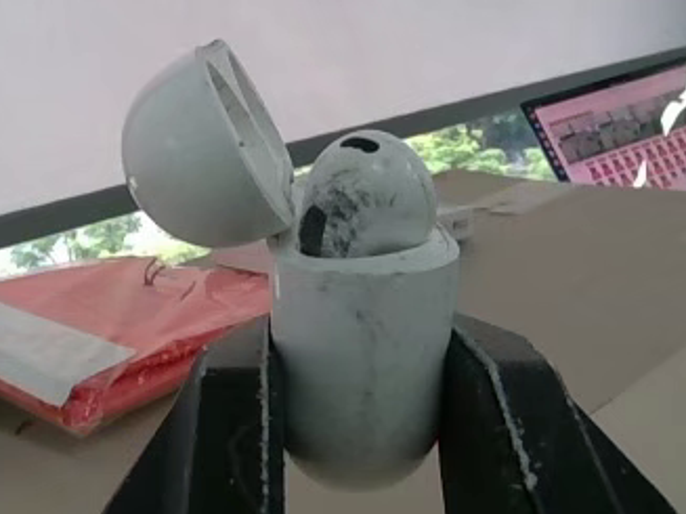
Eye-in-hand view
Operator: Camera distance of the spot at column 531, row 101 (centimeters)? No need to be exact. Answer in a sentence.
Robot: Measured from the camera, the spot at column 531, row 101 is 103 cm away.
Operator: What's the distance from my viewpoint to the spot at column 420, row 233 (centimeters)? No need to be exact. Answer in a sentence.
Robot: The spot at column 420, row 233 is at a depth of 9 cm.
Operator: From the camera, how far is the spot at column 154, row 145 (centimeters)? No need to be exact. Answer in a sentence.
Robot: The spot at column 154, row 145 sits 8 cm from the camera.
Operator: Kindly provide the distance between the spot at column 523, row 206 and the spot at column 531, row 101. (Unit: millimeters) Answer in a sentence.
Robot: Going straight from the spot at column 523, row 206 to the spot at column 531, row 101 covers 394 mm.
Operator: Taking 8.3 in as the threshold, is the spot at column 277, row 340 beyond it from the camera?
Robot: No.
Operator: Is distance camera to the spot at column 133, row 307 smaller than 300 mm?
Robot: No.
